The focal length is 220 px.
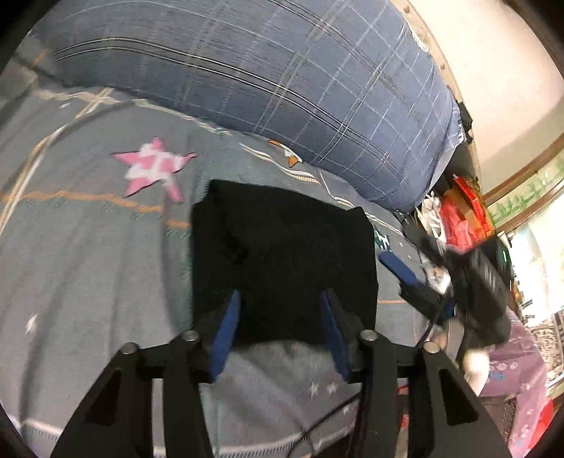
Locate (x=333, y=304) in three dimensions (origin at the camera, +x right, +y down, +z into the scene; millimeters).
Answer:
(26, 34, 102)

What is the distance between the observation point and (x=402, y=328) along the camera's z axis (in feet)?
1.126

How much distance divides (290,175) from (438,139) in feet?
1.686

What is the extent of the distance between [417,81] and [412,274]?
1.516 feet

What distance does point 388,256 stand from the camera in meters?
0.213

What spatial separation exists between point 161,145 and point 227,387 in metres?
0.254

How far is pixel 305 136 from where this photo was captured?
384mm

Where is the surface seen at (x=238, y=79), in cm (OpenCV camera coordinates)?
(-6.5, -24.4, 26.7)

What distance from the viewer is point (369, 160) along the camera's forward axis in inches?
17.91

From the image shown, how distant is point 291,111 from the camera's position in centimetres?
33.4

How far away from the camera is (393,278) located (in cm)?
38.6

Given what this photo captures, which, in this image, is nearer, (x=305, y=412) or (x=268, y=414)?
(x=268, y=414)

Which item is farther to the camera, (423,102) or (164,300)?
(423,102)

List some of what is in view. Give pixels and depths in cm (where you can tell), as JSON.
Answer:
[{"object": "blue plaid pillow", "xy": [247, 70], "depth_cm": 26.0}, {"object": "grey star-patterned bed sheet", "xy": [88, 268]}]

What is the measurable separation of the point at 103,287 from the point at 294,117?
0.372m

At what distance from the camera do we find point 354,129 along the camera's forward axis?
15.38 inches

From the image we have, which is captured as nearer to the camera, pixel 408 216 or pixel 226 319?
pixel 226 319

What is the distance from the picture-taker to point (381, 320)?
30.4 centimetres
